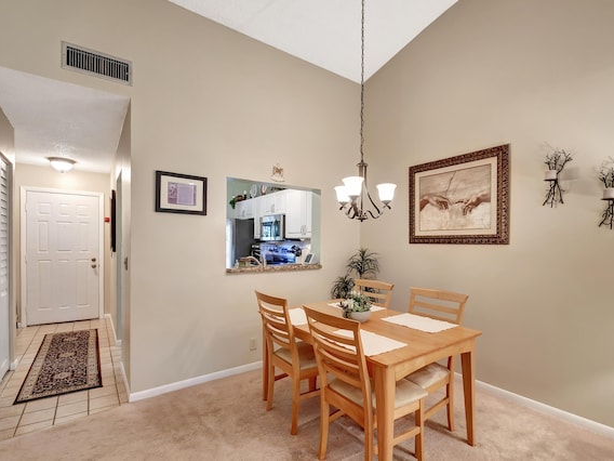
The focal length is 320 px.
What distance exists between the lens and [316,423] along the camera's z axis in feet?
7.64

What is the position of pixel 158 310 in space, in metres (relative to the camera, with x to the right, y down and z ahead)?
(-1.29, 0.69, 2.77)

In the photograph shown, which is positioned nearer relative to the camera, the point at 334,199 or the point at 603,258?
the point at 603,258

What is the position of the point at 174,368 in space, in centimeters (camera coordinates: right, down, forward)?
(-119, 123, 285)

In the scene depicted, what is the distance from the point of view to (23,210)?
478 cm

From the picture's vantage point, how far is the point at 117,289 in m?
4.08

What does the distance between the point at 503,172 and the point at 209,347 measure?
3122 millimetres

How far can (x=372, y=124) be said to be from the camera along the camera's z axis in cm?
409

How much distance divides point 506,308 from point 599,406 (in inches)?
33.2

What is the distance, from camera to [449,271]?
321cm

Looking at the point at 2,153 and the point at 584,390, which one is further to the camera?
the point at 2,153

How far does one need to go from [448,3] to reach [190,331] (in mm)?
4058

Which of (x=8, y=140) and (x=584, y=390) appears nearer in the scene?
(x=584, y=390)

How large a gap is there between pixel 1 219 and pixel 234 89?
7.97ft

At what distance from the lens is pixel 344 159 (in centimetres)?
410

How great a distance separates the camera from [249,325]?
3295mm

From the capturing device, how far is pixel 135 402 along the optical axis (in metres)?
2.64

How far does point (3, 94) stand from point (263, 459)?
10.9 ft

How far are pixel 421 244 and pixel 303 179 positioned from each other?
1518mm

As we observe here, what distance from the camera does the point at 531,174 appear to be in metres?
2.63

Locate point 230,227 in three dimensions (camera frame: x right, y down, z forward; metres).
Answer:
(-1.23, -0.04, 5.12)

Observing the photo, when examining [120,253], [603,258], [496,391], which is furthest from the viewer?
[120,253]

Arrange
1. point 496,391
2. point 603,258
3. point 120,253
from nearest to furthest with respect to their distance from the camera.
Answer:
1. point 603,258
2. point 496,391
3. point 120,253
